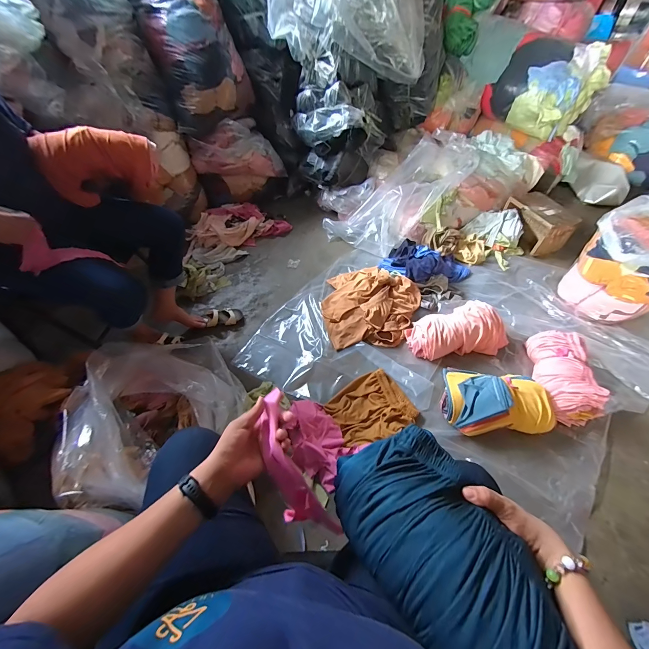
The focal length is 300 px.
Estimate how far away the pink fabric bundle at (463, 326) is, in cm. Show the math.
Edge pixels: (405, 334), (504, 326)
Actual span ~ 39.8 cm
Span in pixels = sqrt((504 - 405)**2 + (334 - 326)**2) = 99 px
Distance = focal length * actual span / span in pixels = 300 * 39.8 / 99 = 120.6 cm
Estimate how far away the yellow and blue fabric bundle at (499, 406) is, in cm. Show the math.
Edge pixels: (441, 402), (553, 408)
Actual span ~ 38.3 cm
Span in pixels = sqrt((553 - 441)**2 + (408 - 402)**2) = 112 px
Distance = focal length * actual span / span in pixels = 300 * 38.3 / 112 = 102.6 cm
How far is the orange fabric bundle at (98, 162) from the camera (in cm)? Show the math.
Edge pixels: (27, 139), (170, 179)
Actual span ~ 45.2 cm
Span in pixels = sqrt((170 - 27)**2 + (179 - 139)**2) = 148 px
Distance = focal length * actual span / span in pixels = 300 * 45.2 / 148 = 91.6 cm
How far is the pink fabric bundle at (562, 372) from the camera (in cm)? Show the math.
Edge pixels: (542, 331), (588, 421)
Actual span ~ 36.5 cm
Span in pixels = sqrt((588 - 542)**2 + (421 - 331)**2) = 101 px
Distance = focal length * actual span / span in pixels = 300 * 36.5 / 101 = 108.4 cm
